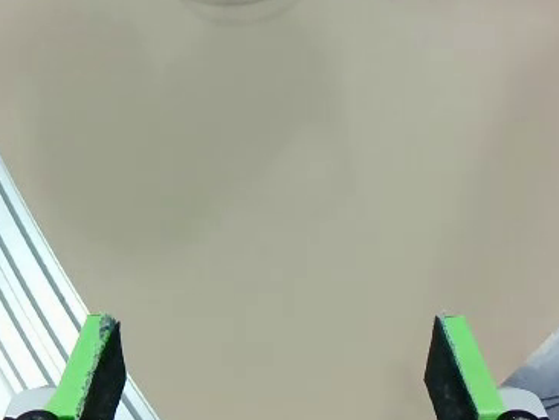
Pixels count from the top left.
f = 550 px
The point at x=425, y=219 appears at a camera distance of 0.45 m.
The depth of the point at x=309, y=222 is 0.45 m.
The distance between the camera and the point at x=206, y=220 comes out to 0.44 m.
From where the picture was taken, the point at x=350, y=403 is about 0.41 m away.
Seen from the camera, the point at x=46, y=5 lies at a depth of 0.49 m.
The actual distance between the point at x=206, y=220 and the point at x=425, y=219 is close to 0.18 m.
